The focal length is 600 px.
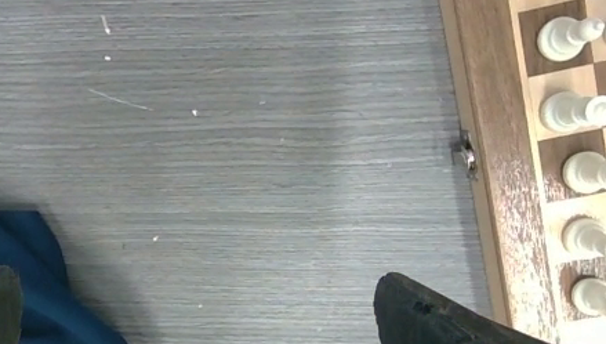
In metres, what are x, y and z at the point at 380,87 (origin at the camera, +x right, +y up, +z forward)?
(0.039, 0.044, 0.327)

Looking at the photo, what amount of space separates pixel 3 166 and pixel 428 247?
24.0 centimetres

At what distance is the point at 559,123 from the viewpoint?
30.3cm

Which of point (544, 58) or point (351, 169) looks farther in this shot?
point (351, 169)

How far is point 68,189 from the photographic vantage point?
32.0 centimetres

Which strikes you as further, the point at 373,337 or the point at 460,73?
the point at 373,337

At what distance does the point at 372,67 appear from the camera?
0.326 meters

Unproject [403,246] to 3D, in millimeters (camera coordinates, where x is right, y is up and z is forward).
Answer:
(53, -41, 334)

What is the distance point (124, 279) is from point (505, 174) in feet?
0.678

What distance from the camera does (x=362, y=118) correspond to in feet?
1.074

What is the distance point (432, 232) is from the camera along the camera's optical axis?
33.4cm

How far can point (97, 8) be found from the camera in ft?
1.030

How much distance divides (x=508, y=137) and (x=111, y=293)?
0.734 ft

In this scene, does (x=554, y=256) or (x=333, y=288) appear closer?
(x=554, y=256)

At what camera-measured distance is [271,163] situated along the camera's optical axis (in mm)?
326

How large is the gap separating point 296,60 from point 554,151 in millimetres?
133

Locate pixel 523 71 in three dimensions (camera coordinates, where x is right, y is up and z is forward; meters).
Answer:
(0.102, 0.047, 0.305)

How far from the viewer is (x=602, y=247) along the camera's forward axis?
28.5 centimetres

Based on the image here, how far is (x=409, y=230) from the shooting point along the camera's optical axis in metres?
0.333

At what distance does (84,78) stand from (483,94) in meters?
0.205

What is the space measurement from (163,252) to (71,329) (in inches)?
2.62
